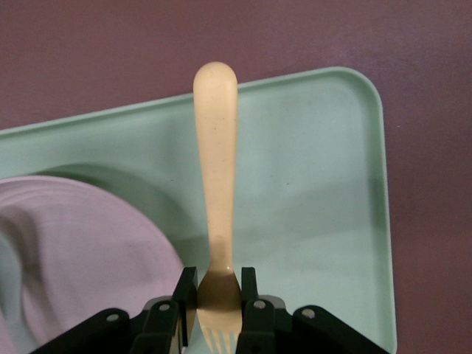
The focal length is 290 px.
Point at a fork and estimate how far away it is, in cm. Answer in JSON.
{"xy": [215, 82], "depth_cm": 12.1}
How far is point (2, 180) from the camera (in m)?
0.179
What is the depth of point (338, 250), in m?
0.231
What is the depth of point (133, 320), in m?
0.115
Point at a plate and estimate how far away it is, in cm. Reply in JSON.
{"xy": [91, 254], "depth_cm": 22.0}
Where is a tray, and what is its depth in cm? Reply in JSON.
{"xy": [312, 228], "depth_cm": 22.6}
